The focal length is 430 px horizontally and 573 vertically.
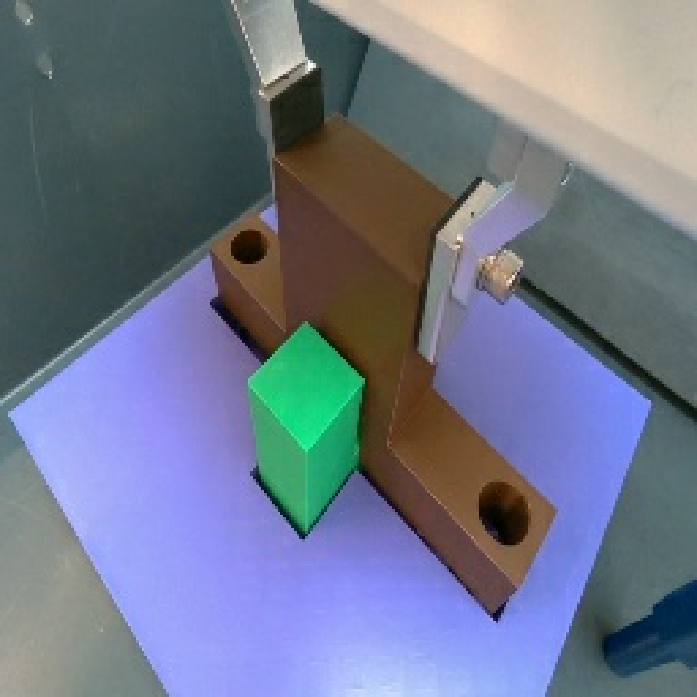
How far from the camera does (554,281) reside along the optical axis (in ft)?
1.057

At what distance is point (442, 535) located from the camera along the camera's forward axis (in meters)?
0.169

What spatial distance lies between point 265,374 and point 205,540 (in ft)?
0.214

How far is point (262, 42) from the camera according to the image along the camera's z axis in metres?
0.126

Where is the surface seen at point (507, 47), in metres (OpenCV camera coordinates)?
(0.027, -0.037, 0.069)

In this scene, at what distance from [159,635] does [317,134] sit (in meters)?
0.148

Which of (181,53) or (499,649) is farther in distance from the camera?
(181,53)

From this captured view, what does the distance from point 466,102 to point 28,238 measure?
32.1cm

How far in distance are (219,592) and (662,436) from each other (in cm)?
29.1

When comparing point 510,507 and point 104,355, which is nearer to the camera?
point 510,507

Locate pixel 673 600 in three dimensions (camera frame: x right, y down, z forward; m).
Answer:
(0.139, 0.079, 0.176)

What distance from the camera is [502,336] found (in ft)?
0.786

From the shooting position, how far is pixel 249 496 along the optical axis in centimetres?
18.6

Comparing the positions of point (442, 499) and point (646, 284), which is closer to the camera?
point (442, 499)

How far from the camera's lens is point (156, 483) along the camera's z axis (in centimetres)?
18.5

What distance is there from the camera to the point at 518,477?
166 mm

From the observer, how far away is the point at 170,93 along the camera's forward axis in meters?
0.281

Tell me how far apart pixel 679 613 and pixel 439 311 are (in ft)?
0.501

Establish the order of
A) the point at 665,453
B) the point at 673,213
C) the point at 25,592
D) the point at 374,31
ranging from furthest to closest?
1. the point at 665,453
2. the point at 25,592
3. the point at 374,31
4. the point at 673,213

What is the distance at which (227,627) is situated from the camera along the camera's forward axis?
0.161 m

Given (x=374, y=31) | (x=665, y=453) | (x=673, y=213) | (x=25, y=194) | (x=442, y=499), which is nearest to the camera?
(x=673, y=213)

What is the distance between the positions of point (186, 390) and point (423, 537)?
0.123m

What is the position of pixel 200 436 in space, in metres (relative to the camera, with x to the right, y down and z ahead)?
(-0.066, 0.031, 0.197)
